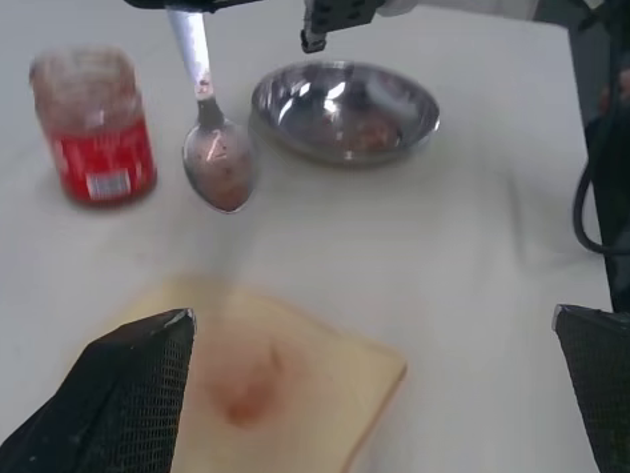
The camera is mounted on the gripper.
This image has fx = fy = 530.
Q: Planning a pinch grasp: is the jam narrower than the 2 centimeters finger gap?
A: No.
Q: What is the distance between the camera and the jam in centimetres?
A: 29.1 centimeters.
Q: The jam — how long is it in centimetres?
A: 8.9 centimeters.
